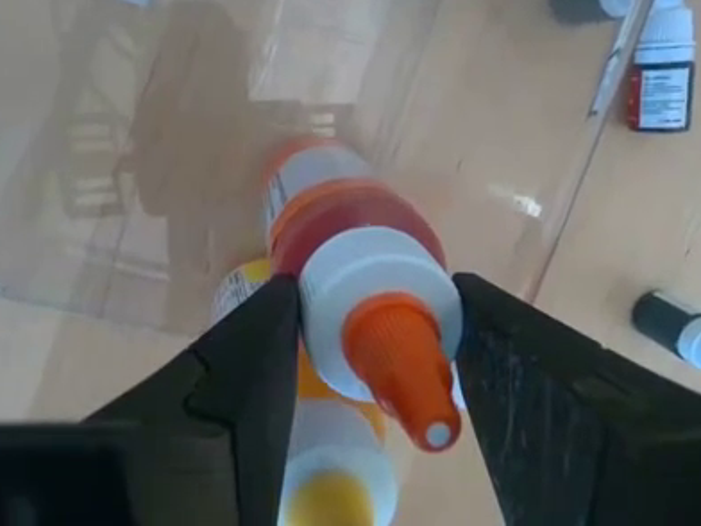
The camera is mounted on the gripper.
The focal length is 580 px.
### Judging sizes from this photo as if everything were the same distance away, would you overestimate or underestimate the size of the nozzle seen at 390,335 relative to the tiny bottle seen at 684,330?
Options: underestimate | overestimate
overestimate

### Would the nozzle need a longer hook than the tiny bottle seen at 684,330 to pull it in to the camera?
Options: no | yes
no

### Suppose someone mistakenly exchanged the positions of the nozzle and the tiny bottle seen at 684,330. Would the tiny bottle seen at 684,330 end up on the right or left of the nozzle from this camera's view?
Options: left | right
left

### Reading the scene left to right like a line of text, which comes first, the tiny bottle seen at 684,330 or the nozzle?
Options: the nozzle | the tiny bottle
the nozzle

